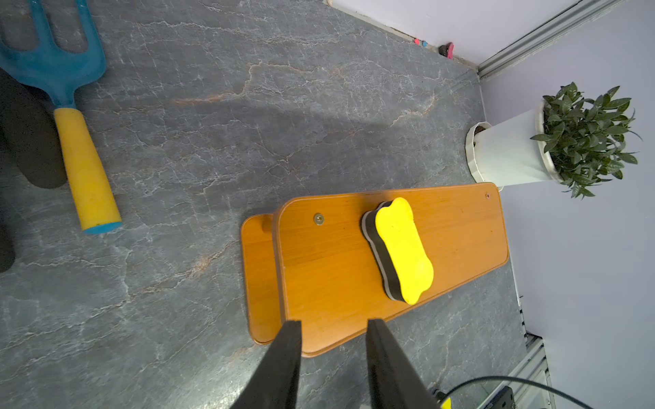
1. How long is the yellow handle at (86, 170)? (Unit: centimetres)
9.8
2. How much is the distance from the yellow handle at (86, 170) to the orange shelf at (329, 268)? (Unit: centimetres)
21.7
